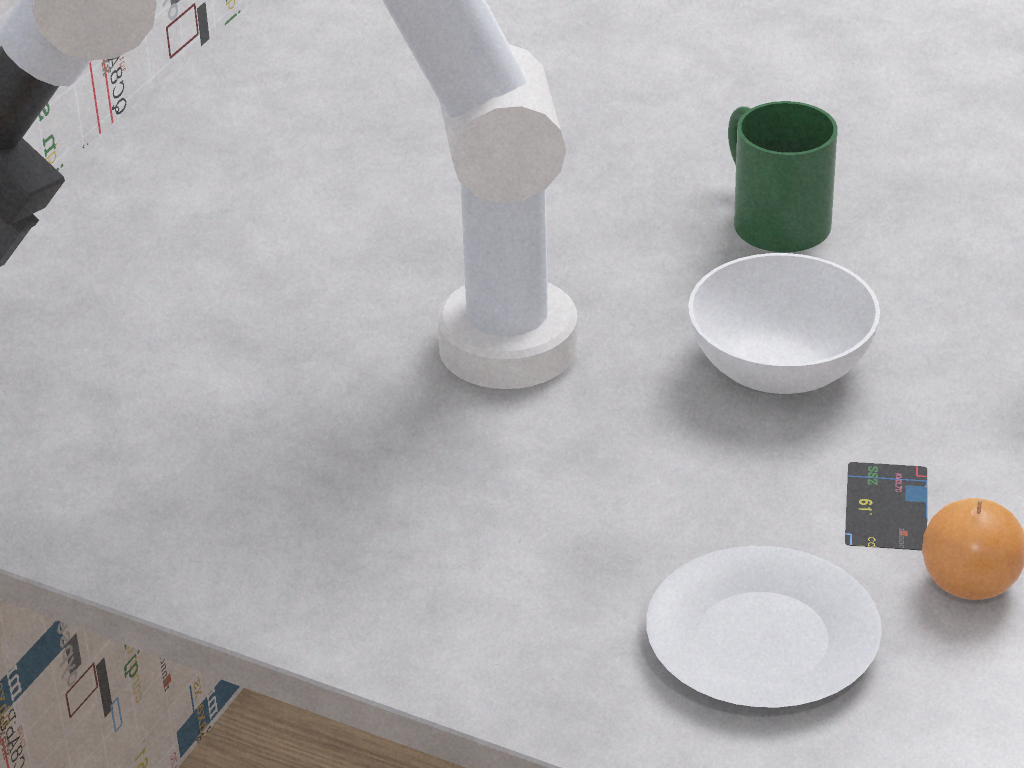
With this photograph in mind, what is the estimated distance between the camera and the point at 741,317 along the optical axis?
1885 mm

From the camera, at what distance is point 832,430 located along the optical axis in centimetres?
180.3

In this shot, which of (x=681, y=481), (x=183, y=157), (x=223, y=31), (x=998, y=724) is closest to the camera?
(x=998, y=724)

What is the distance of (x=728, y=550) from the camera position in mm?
1685

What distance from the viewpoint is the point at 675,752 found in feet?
5.132

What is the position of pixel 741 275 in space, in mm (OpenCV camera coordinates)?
(167, -79, 1883)

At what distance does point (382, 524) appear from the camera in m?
1.736

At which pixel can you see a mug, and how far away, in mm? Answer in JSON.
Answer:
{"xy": [783, 174], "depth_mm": 1930}

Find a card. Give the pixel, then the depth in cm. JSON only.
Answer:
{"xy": [886, 506], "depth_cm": 173.7}

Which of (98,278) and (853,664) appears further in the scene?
(98,278)

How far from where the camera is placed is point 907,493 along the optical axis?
1747mm

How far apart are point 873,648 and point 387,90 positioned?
772mm

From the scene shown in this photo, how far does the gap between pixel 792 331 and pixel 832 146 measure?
153 millimetres

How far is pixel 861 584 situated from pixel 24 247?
0.727 metres

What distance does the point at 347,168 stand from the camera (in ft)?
6.825

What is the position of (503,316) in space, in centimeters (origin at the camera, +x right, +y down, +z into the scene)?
(-0.6, -4.8, 182.8)

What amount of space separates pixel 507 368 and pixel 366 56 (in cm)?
48.7

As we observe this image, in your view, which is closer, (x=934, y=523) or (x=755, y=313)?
(x=934, y=523)

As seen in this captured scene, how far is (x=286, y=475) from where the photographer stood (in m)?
1.779
